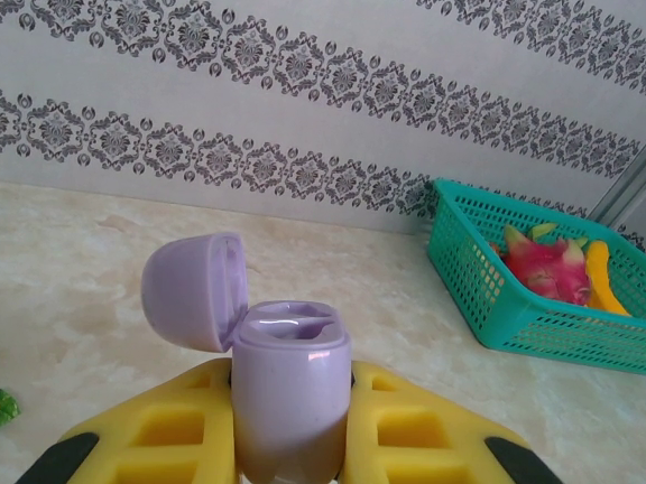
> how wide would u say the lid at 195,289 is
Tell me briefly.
Looks like 2.2 centimeters.
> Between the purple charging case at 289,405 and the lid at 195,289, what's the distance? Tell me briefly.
roughly 2.7 centimeters
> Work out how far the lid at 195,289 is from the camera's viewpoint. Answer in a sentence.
That's 8.2 centimeters.
